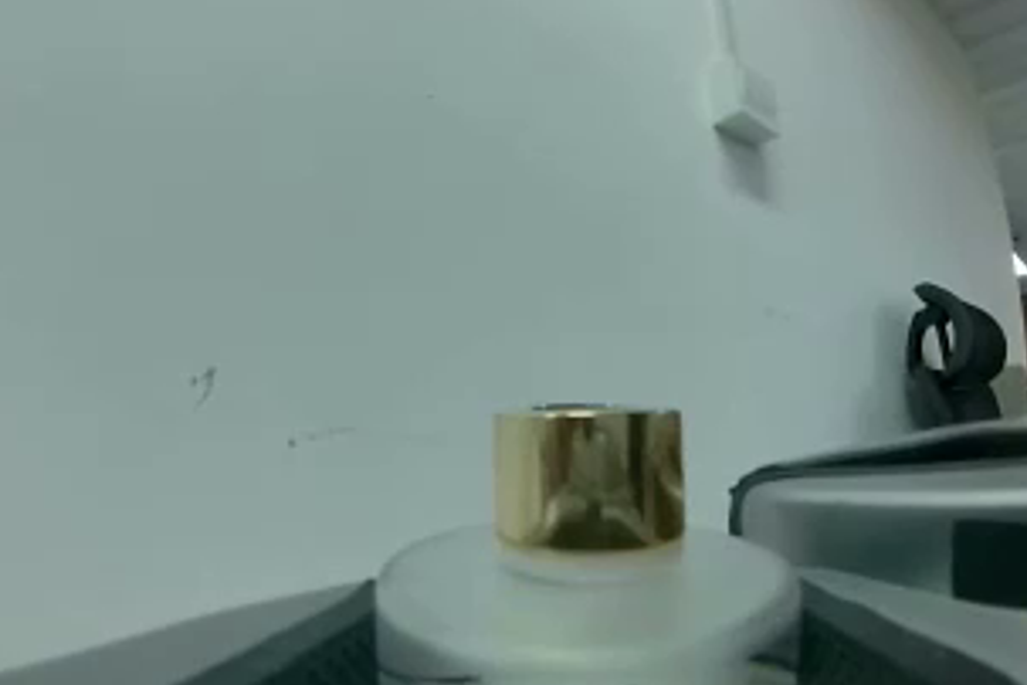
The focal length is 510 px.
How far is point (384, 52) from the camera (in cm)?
34.6
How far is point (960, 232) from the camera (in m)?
1.115
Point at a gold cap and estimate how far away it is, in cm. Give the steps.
Location: (581, 476)
Endpoints: (589, 408), (589, 551)
Apparent span = 551 − 408 = 143 px
Actual span ≈ 2.1 cm
Distance from the camera = focal length × actual span ÷ apparent span = 510 × 2.1 ÷ 143 = 7.5 cm
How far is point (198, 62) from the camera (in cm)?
26.9
